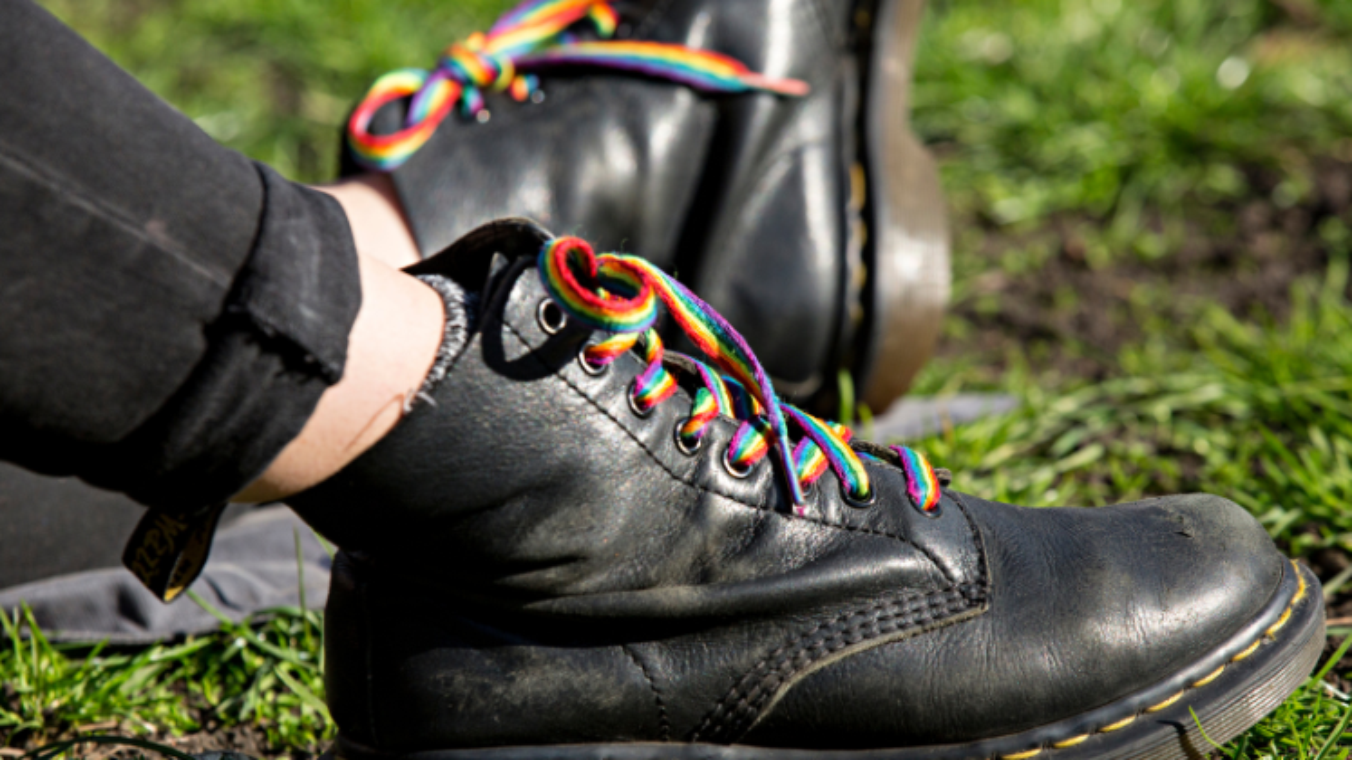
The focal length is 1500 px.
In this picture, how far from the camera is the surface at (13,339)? around 36.1cm
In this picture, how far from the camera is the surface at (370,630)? around 44.2cm
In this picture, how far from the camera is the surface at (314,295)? around 38.7cm
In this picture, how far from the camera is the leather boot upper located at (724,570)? around 43.8cm
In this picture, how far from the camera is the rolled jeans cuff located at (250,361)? around 37.9cm
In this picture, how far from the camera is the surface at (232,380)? around 37.8cm
